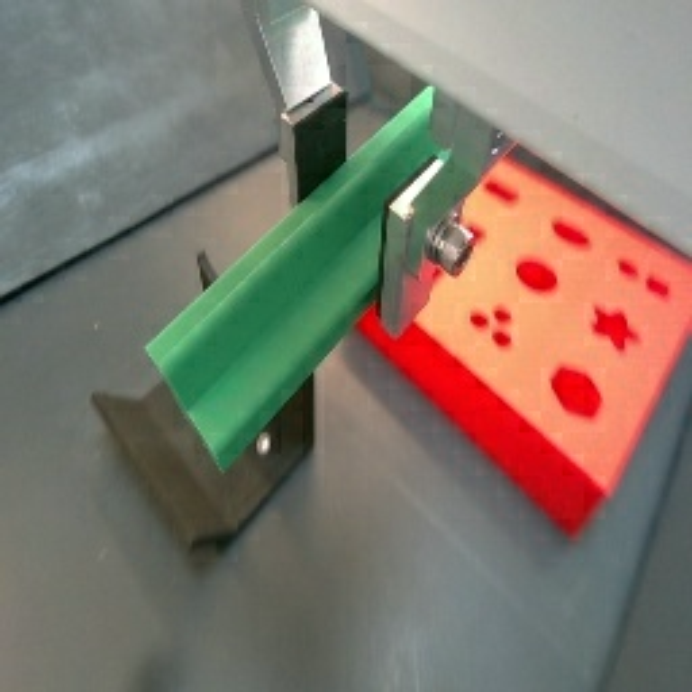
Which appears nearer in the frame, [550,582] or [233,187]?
[550,582]

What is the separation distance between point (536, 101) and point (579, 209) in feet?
1.36

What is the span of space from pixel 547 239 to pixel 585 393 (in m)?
0.13

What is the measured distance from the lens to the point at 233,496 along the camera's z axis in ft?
0.96

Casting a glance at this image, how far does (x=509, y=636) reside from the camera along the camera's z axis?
0.26m

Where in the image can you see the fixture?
[209, 463]

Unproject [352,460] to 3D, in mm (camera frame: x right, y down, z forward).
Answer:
(11, 65, 317)

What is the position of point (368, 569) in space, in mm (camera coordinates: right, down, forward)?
(20, 109, 275)

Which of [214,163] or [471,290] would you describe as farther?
[214,163]

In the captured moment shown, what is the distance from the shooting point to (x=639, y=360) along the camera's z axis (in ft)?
1.02

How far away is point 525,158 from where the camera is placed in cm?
54.3

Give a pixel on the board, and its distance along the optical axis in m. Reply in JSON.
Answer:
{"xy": [555, 312], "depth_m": 0.337}

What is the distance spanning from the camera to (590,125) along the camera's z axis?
62 millimetres

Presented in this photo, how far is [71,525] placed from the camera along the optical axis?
283mm

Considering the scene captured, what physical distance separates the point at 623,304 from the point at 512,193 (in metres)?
0.14

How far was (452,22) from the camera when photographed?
7.3 centimetres

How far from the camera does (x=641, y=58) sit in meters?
0.06

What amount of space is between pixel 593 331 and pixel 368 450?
193mm
